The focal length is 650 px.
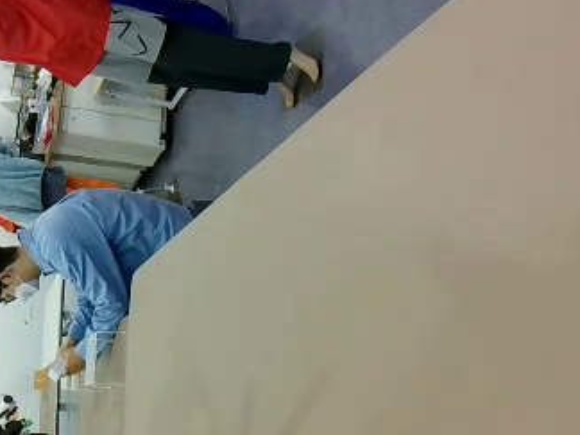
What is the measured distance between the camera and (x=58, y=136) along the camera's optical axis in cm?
379.1

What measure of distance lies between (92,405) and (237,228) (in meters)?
2.134

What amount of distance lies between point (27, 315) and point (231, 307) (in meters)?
3.605

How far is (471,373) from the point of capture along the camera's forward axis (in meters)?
0.383

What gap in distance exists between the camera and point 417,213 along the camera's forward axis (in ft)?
1.516

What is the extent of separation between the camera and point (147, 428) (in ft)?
3.296

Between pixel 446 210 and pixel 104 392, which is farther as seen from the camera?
pixel 104 392

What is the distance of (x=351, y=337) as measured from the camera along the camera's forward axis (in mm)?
514

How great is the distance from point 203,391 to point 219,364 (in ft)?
0.207

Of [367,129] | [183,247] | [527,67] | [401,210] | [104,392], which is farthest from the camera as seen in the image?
[104,392]

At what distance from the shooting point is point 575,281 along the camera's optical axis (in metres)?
0.325

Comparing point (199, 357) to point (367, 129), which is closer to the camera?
point (367, 129)

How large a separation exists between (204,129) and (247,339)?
9.574 feet

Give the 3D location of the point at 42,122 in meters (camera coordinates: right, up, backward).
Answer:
(-1.590, 0.652, -4.014)

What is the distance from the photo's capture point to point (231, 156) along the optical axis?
3.073 m

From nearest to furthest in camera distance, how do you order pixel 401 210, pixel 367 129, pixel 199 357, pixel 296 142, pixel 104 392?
pixel 401 210 → pixel 367 129 → pixel 296 142 → pixel 199 357 → pixel 104 392

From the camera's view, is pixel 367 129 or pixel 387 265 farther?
pixel 367 129

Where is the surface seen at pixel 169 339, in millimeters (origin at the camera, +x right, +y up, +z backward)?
(-181, -183, -959)

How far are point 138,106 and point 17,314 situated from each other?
1.558 meters

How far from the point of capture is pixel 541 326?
0.340 meters

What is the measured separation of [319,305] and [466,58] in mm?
250

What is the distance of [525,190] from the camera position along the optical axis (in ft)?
1.215

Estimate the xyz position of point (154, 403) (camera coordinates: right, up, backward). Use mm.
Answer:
(-210, -293, -982)
